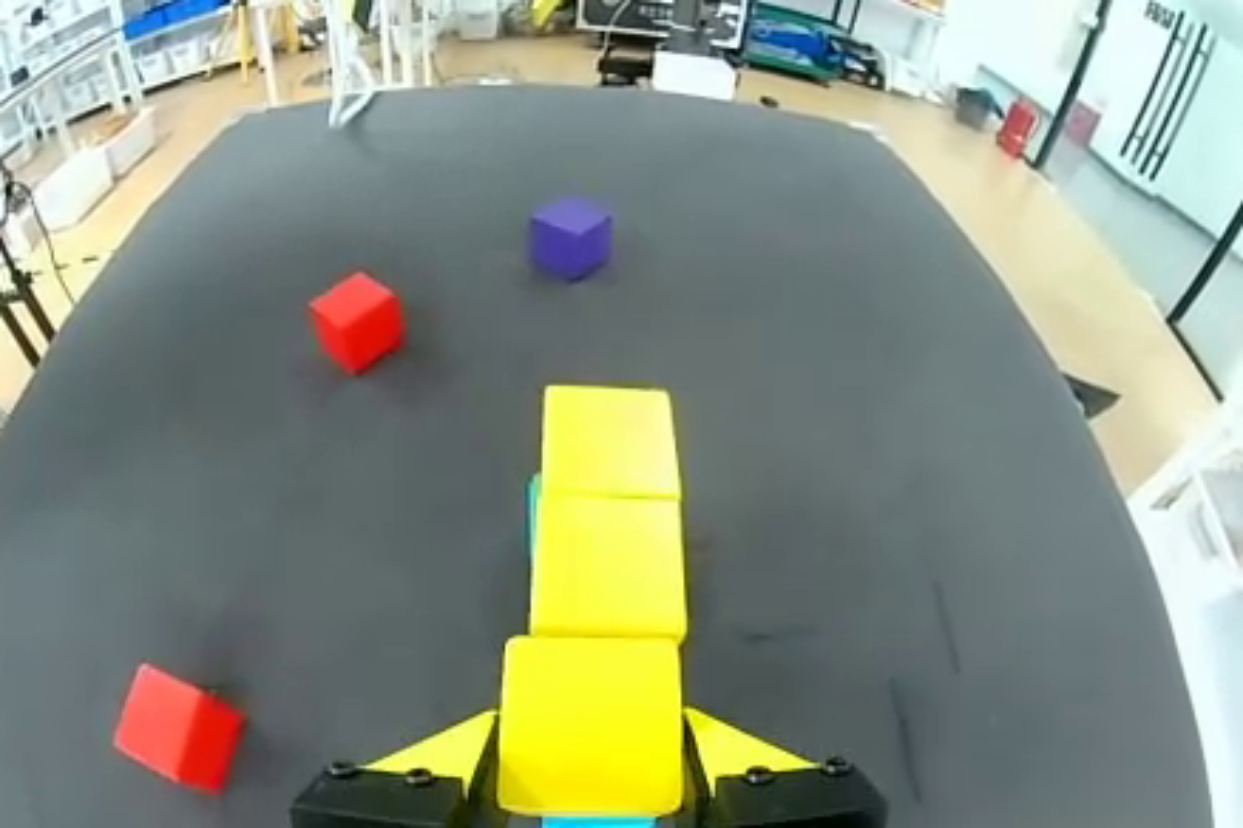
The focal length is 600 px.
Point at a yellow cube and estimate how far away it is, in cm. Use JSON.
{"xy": [588, 707], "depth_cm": 9.7}
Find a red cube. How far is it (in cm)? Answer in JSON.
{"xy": [180, 727], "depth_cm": 13.5}
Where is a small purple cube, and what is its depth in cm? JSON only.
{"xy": [571, 231], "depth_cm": 28.1}
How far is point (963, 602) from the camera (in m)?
0.214
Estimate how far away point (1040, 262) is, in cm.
198.6
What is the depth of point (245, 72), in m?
2.552
